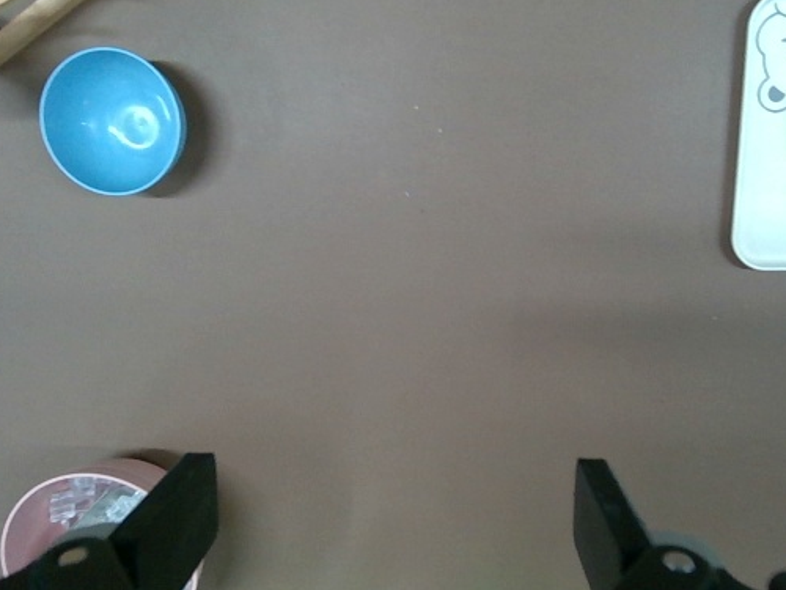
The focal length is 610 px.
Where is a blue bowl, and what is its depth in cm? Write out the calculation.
Position in the image: (110, 110)
Opposite edges: (62, 170), (159, 72)
Size in the image = sqrt((159 - 62)^2 + (170 - 72)^2) = 138 px
Actual size: about 13.3 cm
Depth = focal length * actual size / size in the image = 610 * 13.3 / 138 = 58.8 cm
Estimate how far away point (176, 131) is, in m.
0.57
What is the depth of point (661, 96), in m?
0.59
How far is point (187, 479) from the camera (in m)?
0.14
